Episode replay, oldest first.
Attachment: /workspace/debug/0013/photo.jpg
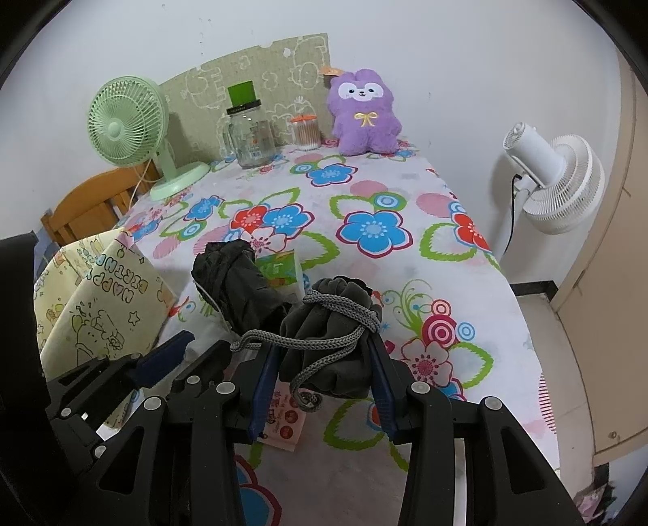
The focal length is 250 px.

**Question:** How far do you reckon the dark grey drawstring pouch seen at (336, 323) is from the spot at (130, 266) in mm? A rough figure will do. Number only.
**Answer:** 184

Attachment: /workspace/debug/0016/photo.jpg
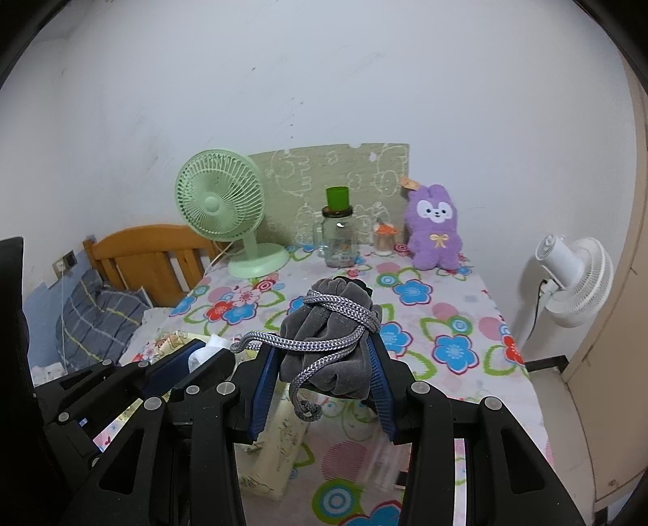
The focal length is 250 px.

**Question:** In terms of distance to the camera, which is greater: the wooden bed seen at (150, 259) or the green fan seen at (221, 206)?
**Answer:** wooden bed

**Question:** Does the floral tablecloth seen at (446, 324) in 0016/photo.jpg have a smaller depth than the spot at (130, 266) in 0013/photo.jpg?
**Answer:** no

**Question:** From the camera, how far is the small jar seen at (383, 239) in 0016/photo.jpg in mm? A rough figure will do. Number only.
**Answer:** 610

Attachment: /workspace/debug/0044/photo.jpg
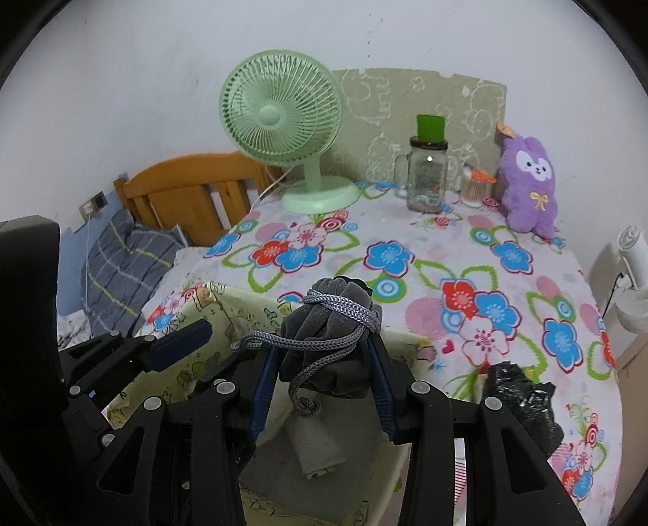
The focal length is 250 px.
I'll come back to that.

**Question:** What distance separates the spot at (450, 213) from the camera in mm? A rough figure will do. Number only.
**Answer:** 436

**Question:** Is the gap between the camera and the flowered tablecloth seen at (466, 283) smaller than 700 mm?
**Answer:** yes

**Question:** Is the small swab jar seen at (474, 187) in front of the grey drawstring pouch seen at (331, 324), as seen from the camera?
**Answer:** no

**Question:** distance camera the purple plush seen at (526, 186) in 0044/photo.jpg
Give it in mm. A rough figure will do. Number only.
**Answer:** 331

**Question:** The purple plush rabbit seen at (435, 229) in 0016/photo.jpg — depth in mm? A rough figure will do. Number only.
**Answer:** 529

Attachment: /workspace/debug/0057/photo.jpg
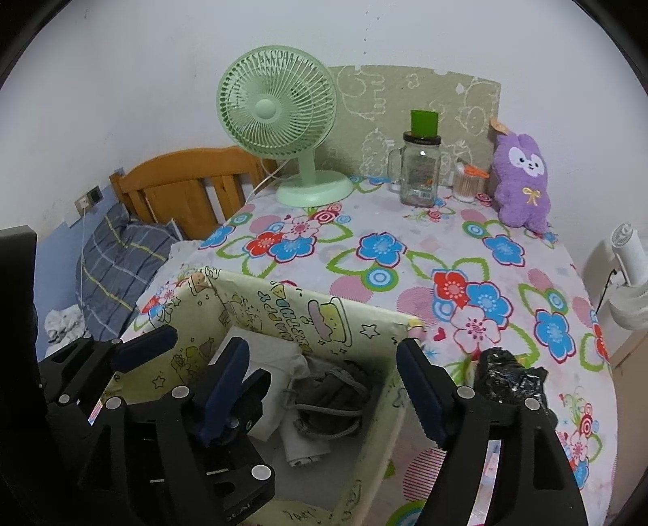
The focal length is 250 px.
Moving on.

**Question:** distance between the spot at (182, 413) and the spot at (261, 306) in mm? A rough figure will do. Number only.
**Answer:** 142

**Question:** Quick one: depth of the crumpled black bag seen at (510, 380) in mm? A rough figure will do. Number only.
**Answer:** 133

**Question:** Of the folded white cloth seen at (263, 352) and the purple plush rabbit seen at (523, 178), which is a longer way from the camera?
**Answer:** purple plush rabbit

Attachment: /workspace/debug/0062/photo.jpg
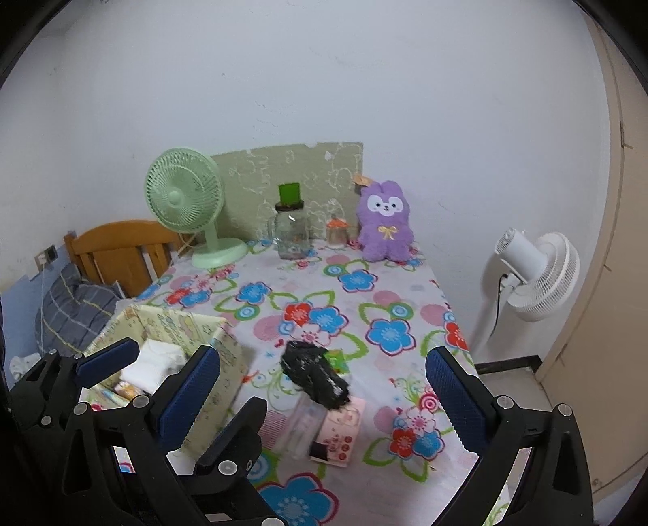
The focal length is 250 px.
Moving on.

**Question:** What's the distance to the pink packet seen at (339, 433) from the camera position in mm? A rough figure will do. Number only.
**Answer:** 238

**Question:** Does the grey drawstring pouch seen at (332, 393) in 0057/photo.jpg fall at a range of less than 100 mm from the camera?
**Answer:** no

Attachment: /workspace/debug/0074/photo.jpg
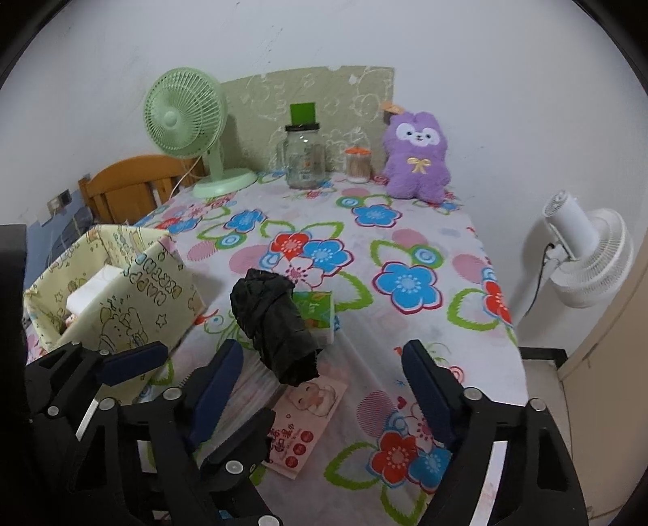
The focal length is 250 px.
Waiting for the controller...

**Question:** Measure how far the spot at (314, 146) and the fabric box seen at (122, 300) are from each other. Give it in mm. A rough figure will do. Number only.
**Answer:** 442

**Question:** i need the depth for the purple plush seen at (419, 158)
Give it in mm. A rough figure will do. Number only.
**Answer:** 415

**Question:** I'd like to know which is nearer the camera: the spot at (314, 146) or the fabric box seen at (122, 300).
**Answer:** fabric box seen at (122, 300)

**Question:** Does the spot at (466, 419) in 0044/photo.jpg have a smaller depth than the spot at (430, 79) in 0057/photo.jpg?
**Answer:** yes

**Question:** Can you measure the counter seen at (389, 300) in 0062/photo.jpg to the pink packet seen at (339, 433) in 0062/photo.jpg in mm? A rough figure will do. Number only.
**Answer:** 282

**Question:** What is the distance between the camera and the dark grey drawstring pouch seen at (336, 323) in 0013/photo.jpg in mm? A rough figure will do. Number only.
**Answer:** 112

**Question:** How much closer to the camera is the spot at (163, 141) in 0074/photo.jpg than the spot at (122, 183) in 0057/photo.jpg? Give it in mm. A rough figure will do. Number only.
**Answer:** 448

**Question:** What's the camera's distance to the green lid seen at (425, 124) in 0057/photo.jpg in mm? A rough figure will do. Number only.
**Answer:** 349

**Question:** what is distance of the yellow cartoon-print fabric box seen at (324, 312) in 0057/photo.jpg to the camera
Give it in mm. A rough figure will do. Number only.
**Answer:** 178

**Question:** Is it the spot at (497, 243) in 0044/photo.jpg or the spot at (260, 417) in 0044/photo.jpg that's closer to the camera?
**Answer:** spot at (260, 417) in 0044/photo.jpg

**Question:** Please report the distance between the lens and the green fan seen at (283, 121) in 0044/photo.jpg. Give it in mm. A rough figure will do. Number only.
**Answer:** 331

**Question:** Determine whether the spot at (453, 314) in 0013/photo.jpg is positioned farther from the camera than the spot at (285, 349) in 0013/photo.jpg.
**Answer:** yes

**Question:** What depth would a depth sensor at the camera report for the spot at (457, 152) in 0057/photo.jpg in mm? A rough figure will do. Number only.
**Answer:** 461

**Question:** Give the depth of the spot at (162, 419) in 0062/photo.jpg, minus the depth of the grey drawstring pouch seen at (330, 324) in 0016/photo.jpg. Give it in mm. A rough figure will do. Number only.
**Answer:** -50

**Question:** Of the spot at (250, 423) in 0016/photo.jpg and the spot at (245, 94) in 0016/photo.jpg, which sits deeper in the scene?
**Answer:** spot at (245, 94) in 0016/photo.jpg

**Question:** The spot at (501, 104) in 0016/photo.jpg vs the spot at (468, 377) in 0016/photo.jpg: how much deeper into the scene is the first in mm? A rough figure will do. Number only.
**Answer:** 116

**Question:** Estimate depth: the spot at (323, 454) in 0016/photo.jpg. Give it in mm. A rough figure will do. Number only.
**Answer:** 240

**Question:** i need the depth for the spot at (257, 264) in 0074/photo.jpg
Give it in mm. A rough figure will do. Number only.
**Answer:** 310

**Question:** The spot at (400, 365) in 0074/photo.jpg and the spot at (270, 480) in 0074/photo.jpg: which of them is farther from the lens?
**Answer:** spot at (400, 365) in 0074/photo.jpg

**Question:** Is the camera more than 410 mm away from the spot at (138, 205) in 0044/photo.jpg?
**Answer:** yes

